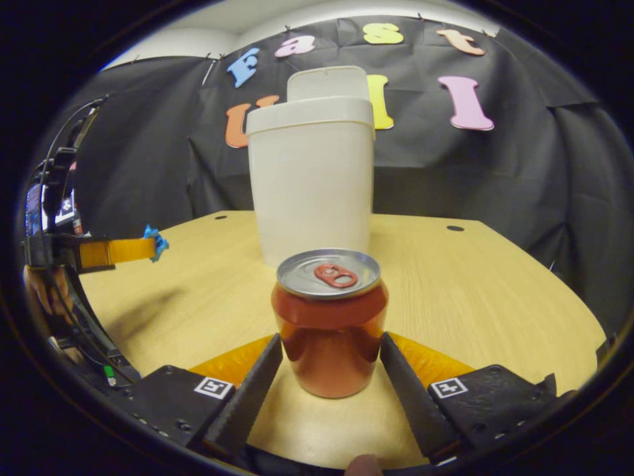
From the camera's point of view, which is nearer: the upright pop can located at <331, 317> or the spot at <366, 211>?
upright pop can located at <331, 317>
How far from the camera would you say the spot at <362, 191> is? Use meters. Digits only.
0.294
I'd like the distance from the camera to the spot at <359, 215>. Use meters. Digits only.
0.308
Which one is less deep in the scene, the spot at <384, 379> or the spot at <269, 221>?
spot at <384, 379>
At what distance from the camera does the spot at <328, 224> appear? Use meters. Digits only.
0.314
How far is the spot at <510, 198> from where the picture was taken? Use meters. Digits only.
0.490
